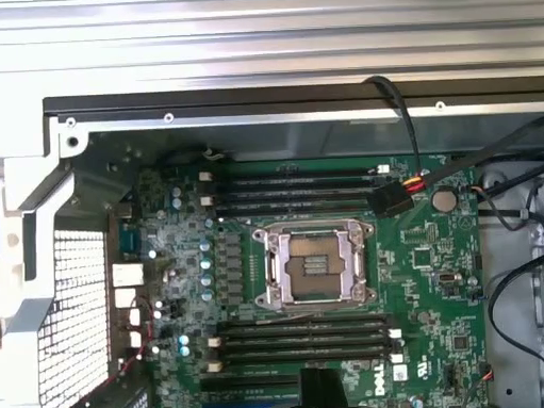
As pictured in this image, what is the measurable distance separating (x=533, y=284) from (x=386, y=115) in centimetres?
25.4

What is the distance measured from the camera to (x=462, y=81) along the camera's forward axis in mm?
218

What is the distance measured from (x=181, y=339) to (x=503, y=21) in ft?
1.32

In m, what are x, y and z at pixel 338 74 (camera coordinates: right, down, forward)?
(0.060, -0.118, 0.386)

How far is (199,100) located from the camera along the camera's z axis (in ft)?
0.71

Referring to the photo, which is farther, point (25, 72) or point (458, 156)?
point (25, 72)

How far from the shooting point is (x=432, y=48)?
382 millimetres

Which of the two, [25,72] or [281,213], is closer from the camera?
[281,213]

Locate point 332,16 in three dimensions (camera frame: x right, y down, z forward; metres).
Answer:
(0.056, -0.173, 0.391)

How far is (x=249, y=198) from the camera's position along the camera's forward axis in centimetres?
36.2

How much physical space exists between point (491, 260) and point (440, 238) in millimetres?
51

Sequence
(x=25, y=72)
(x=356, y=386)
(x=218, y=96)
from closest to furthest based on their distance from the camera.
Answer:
1. (x=218, y=96)
2. (x=356, y=386)
3. (x=25, y=72)

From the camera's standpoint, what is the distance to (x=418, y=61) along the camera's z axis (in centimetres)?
38.2

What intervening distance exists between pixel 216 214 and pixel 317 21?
20.1 cm

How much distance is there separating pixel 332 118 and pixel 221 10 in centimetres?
24.1

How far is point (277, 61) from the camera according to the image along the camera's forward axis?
39.0cm

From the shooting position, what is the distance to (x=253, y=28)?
0.40 m

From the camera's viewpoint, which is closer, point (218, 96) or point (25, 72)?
point (218, 96)

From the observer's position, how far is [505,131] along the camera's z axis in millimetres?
265

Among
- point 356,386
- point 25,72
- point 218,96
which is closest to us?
point 218,96

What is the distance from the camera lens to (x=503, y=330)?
0.35 m

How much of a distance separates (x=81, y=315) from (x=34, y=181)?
10.9cm

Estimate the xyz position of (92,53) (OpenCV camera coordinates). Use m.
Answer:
(-0.168, -0.140, 0.401)
